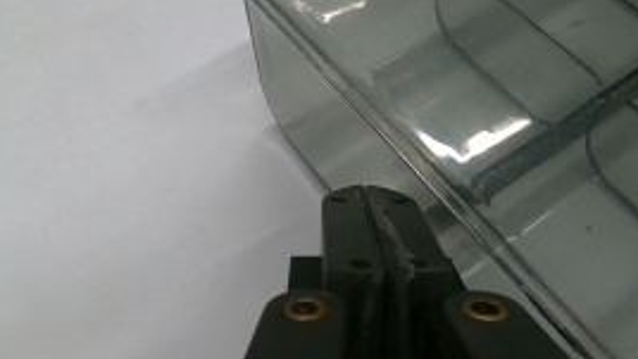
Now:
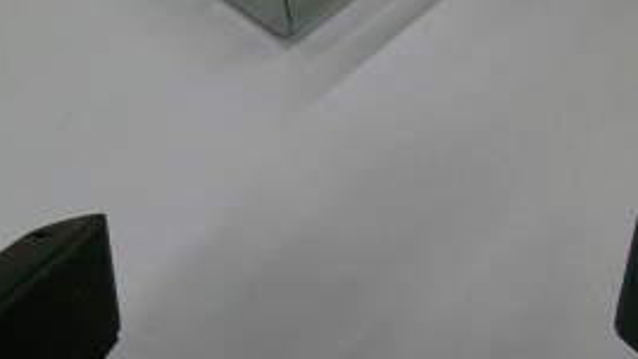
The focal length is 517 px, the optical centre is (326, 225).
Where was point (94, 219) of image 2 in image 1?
on the gripper
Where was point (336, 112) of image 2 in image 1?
out of view
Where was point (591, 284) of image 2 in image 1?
out of view
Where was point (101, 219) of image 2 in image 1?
on the gripper
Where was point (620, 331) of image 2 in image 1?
on the gripper
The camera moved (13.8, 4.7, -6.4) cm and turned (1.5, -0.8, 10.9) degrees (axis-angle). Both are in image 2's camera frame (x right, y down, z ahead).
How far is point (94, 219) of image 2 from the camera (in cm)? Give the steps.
Same point in image 1: it moves with the camera, so can't triangulate
Depth ≈ 8.5 cm
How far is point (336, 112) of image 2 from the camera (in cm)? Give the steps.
Same point in image 1: out of view, so can't triangulate
Depth ≈ 17.8 cm
